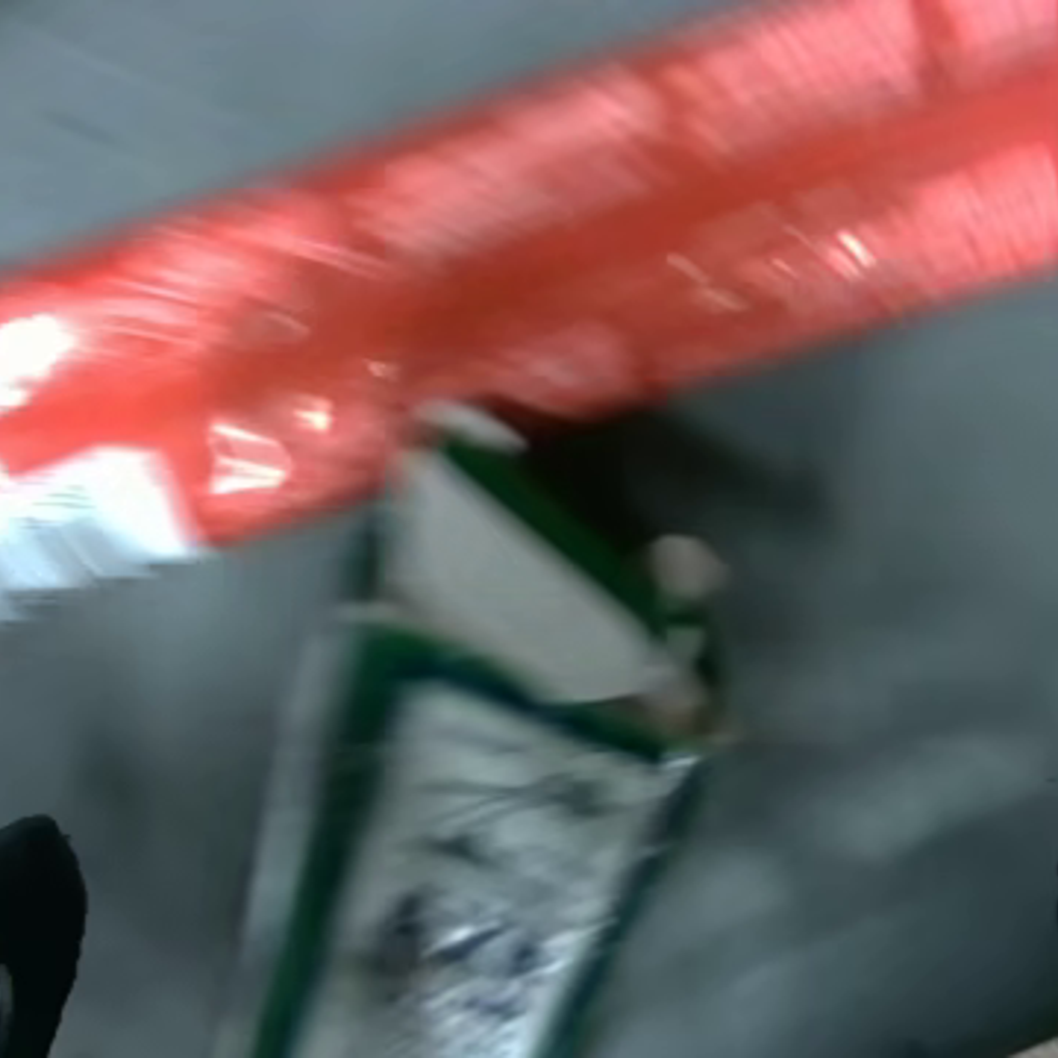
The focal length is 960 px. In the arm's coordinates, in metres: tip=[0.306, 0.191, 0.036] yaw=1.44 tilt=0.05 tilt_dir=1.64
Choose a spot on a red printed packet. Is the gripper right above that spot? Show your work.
Red printed packet: at (786, 177)
Where the gripper would land: (563, 752)
Gap right in the image ~ 0.018 m
Gap up in the image ~ 0.064 m
Image right, in the arm's axes = (cos(yaw), sin(yaw)) = (cos(1.44), sin(1.44)) = (0.130, 0.991)
Image up, in the arm's axes = (-sin(yaw), cos(yaw)) = (-0.991, 0.130)
Move = gap right * image right + gap up * image up = 0.018 * (0.130, 0.991) + 0.064 * (-0.991, 0.130) = (-0.061, 0.026) m
New position = tip + move = (0.306, 0.191) + (-0.061, 0.026) = (0.245, 0.217) m
Length of the move = sqrt((-0.061)**2 + 0.026**2) = 0.066 m
Lined up (within 0.02 m)? 0.066 >= 0.02, so no
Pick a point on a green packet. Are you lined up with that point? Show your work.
Green packet: at (471, 656)
Where the gripper would land: (563, 752)
Gap right in the image ~ -0.008 m
Gap up in the image ~ 0.029 m
Image right, in the arm's axes = (cos(yaw), sin(yaw)) = (cos(1.44), sin(1.44)) = (0.130, 0.991)
Image up, in the arm's axes = (-sin(yaw), cos(yaw)) = (-0.991, 0.130)
Move = gap right * image right + gap up * image up = -0.008 * (0.130, 0.991) + 0.029 * (-0.991, 0.130) = (-0.030, -0.004) m
New position = tip + move = (0.306, 0.191) + (-0.030, -0.004) = (0.276, 0.187) m
Length of the move = sqrt((-0.030)**2 + (-0.004)**2) = 0.030 m
Lined up (within 0.02 m)? 0.030 >= 0.02, so no
